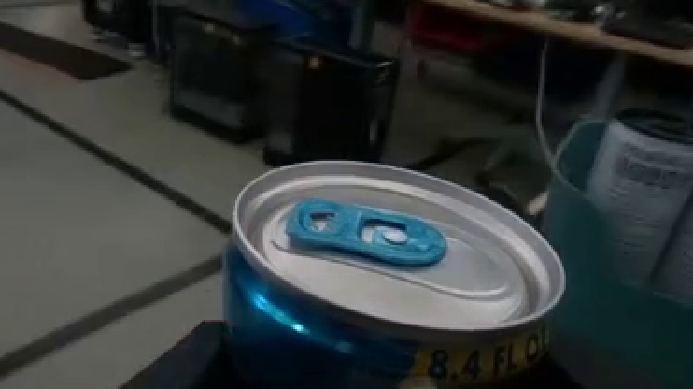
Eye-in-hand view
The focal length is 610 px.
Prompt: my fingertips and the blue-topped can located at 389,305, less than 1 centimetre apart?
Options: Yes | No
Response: No

